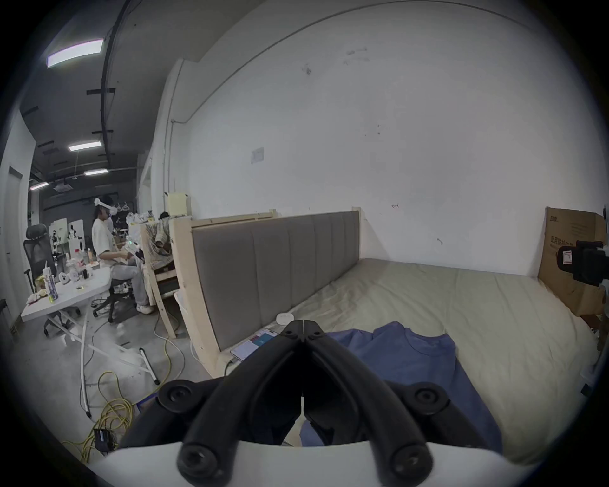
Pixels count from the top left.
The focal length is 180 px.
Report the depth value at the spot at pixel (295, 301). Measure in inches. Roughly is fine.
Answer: From the lens, the spot at pixel (295, 301) is about 27 inches away.
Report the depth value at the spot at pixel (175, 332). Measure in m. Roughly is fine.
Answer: Looking through the camera, the spot at pixel (175, 332) is about 1.35 metres away.
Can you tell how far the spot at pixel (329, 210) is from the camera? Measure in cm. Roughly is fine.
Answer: Relative to the camera, the spot at pixel (329, 210) sits at a depth of 146 centimetres.
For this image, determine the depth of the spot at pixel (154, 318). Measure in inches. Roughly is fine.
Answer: The depth of the spot at pixel (154, 318) is 59 inches.
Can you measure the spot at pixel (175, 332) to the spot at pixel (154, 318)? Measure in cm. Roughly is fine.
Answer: The estimated distance from the spot at pixel (154, 318) to the spot at pixel (175, 332) is 50 centimetres.
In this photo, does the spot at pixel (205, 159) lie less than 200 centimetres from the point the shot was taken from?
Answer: No
